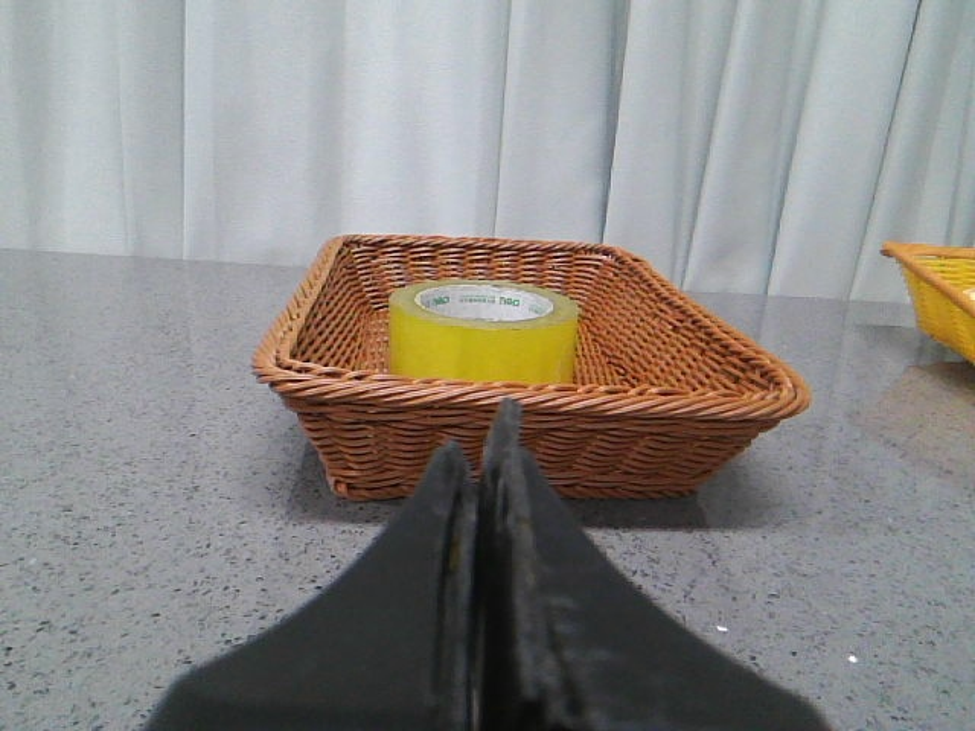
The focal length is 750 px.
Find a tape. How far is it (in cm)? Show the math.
Pixel: (454, 328)
Edge pixels: (390, 326), (575, 334)
Size in pixels = √((575 - 390)² + (334 - 326)²) = 185 px
Real size ≈ 10.3 cm
Depth = focal length × real size / size in pixels = 750 × 10.3 / 185 = 41.8 cm
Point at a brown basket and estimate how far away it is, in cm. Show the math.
Pixel: (675, 392)
Edge pixels: (255, 367), (786, 367)
Size in pixels = 786 - 255 = 531 px
Real size ≈ 23.9 cm
Depth = focal length × real size / size in pixels = 750 × 23.9 / 531 = 33.8 cm
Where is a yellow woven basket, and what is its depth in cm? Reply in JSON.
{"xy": [936, 280], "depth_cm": 57.1}
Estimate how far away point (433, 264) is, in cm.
60.9
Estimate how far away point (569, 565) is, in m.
0.082
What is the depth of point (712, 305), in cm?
76.0
